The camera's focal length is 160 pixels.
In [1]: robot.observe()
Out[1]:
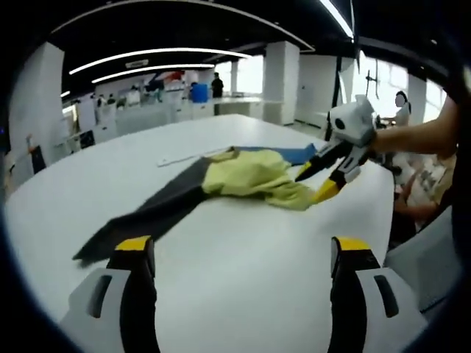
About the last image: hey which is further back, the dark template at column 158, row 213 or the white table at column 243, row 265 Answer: The dark template.
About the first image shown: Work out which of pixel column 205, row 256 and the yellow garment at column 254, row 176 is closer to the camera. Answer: Pixel column 205, row 256.
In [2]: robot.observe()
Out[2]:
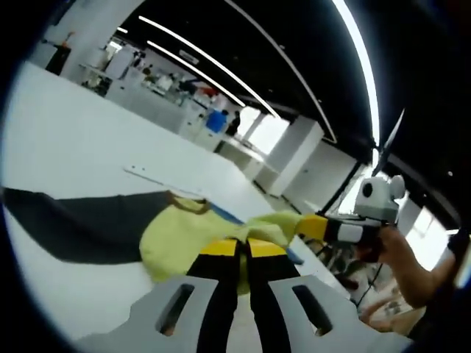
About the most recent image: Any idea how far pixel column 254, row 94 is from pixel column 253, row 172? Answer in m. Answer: 3.254 m.
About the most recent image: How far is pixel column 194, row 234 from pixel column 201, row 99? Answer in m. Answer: 6.214 m.
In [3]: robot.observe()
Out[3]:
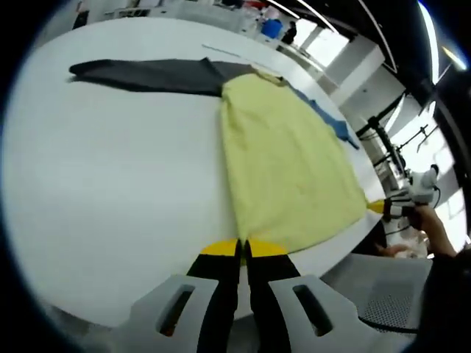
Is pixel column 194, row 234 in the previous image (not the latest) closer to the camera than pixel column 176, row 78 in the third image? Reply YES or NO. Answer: NO.
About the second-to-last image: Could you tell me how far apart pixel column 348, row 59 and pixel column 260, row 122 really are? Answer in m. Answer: 4.588 m.
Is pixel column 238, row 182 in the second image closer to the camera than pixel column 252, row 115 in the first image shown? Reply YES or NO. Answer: YES.
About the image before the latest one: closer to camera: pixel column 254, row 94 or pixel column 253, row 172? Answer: Pixel column 253, row 172.
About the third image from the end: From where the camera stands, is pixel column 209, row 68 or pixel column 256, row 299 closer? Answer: Pixel column 256, row 299.
